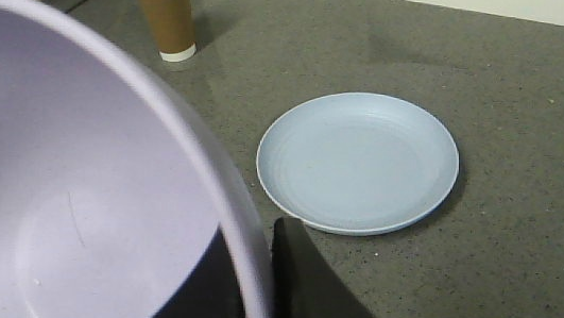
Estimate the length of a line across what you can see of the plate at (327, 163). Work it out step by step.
Physical size: about 22.0 cm
Edges: (257, 163), (458, 163)
Apparent size = 458 - 257 = 201 px
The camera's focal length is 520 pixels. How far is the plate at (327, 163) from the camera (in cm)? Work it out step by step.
Depth = focal length * physical size / apparent size = 520 * 22.0 / 201 = 56.9 cm
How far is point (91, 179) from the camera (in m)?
0.152
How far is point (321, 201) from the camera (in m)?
0.576
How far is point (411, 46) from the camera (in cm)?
80.0
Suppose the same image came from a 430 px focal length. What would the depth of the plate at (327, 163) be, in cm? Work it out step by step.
Depth = focal length * physical size / apparent size = 430 * 22.0 / 201 = 47.1 cm
